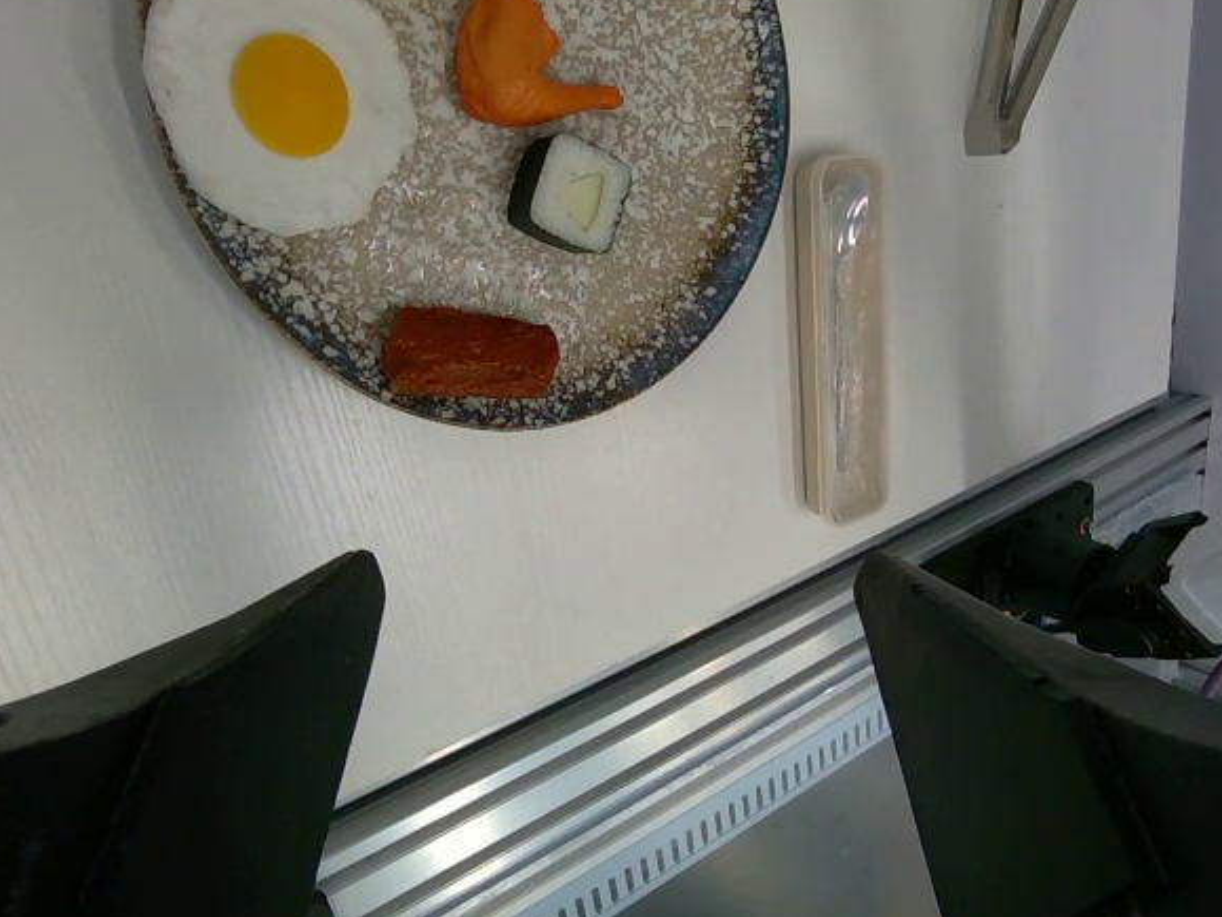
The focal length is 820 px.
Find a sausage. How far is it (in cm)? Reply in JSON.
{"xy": [443, 353], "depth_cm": 32.1}
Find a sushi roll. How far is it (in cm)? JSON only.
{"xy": [569, 192], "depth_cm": 33.3}
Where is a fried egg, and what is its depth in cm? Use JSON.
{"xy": [274, 66], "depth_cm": 27.3}
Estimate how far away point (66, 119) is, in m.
0.261
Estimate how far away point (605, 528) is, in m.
0.410
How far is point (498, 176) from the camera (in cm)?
33.8
